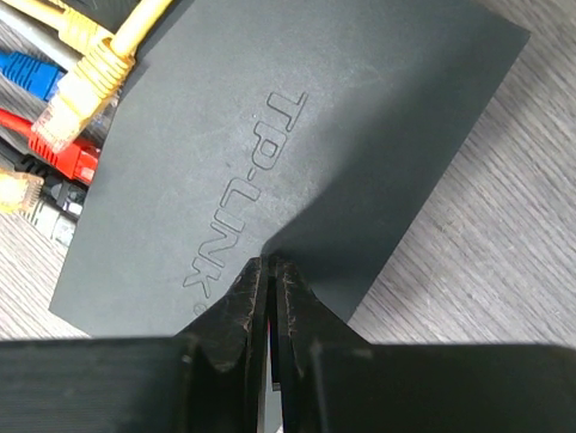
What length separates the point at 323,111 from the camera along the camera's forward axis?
5.30 inches

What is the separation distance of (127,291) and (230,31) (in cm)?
9.5

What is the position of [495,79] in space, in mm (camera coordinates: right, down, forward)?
(55, -36, 124)

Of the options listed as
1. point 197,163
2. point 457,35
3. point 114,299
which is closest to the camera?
point 457,35

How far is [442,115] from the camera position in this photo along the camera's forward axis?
129mm

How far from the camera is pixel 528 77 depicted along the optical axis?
0.143 metres

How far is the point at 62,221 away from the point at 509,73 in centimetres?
16.3

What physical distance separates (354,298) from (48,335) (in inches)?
5.90

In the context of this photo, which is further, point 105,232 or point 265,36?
point 105,232

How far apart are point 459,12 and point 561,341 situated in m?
0.119

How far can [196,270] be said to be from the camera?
6.21 inches

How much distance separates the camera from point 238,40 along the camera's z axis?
134mm

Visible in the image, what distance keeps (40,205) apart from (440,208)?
14.6 cm

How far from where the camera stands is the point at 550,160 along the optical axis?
14.9cm

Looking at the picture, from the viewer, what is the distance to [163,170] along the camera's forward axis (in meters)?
0.150

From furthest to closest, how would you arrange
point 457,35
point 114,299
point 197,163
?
point 114,299 > point 197,163 > point 457,35

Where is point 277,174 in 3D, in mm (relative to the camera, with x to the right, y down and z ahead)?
(-3, -13, 143)

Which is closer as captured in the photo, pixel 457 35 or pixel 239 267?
pixel 457 35

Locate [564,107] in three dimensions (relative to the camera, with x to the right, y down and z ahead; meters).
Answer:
(0.085, -0.034, 0.144)

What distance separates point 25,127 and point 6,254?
0.235 ft

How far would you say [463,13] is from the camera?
0.121 m

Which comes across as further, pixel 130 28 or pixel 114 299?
pixel 114 299

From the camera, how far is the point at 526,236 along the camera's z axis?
15.7 cm
